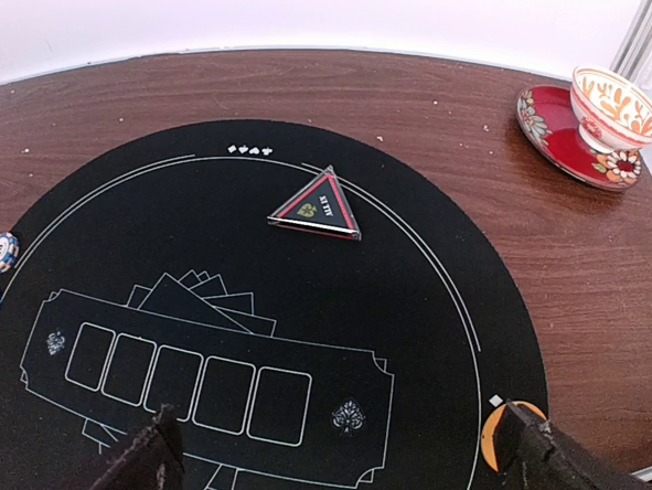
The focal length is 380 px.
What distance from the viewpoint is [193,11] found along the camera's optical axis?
398mm

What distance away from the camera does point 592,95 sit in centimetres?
32.3

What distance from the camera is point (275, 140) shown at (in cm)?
32.5

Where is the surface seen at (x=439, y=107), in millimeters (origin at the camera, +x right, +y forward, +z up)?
(116, 354, 141)

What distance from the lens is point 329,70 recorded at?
0.390m

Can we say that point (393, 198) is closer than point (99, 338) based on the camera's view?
No

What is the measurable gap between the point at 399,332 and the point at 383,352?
1.7 centimetres

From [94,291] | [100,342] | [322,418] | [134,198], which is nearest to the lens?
[322,418]

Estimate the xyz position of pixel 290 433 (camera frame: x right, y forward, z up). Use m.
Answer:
(-0.021, 0.203, -0.111)

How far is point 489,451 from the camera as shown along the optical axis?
191 millimetres

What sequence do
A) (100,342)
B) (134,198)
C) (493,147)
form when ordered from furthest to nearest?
(493,147) > (134,198) > (100,342)

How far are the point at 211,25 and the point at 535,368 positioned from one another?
510 mm

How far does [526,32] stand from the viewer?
38.1 centimetres

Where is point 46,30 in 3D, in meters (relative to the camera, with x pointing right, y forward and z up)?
(-0.434, 0.398, 0.325)

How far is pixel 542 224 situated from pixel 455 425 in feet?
0.594

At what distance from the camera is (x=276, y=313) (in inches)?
9.56

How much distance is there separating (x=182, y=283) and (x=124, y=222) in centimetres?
8.5

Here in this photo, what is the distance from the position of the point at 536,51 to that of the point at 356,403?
0.482m

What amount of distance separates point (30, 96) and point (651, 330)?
79.2 centimetres

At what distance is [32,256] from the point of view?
0.871 feet

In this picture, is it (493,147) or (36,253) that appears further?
(493,147)

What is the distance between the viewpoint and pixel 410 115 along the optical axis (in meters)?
0.348

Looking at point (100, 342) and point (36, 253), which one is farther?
point (36, 253)
